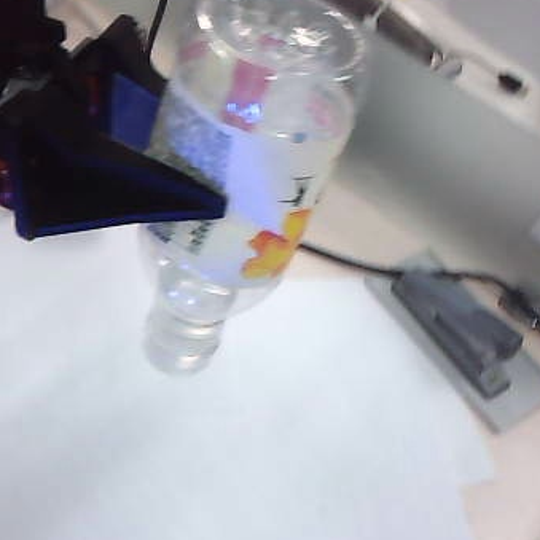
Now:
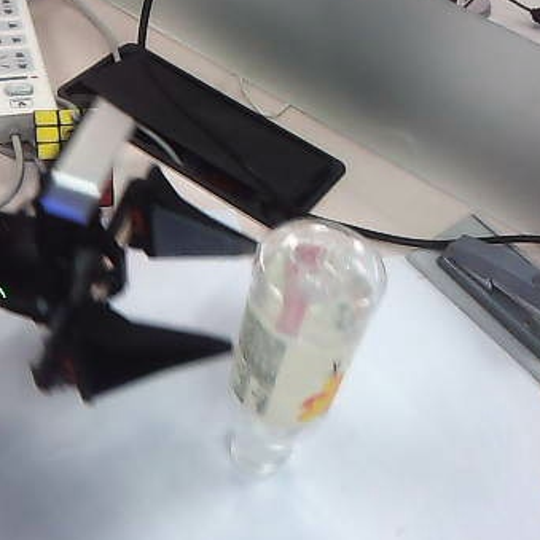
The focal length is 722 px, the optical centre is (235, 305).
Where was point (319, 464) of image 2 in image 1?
[268, 455]
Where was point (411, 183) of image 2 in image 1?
[376, 216]
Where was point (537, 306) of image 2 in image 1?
[473, 336]
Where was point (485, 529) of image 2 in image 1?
[408, 525]
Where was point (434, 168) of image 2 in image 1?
[397, 204]
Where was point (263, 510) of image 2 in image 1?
[215, 490]
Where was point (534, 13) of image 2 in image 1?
[500, 78]
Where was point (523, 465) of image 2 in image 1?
[447, 474]
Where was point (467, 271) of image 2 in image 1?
[416, 299]
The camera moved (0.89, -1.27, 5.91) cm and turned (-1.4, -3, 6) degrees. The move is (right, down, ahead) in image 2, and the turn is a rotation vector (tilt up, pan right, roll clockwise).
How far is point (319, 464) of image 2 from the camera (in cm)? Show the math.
Same point in image 1: (268, 455)
Lens distortion: small
Corrected for the turn = (268, 455) rotated by (1.4, 3, -6) degrees = (320, 431)
Disparity in y = 431 - 464 = -33 px
Pixels from centre = 431 - 305 = 126 px
Depth = (focal length * move down - pixels from centre * move ahead) / disparity = (722 * (-1.27) - 126 * 5.91) / (-33) = (-916.94 - 744.66) / (-33) = -1661.6 / (-33) = 50.4 cm
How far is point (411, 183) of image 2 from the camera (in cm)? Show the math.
Same point in image 1: (376, 216)
Lens distortion: small
Corrected for the turn = (376, 216) rotated by (1.4, 3, -6) degrees = (405, 180)
Disparity in x = 405 - 411 = -6 px, too small to triangulate
Depth ≈ 67.9 cm
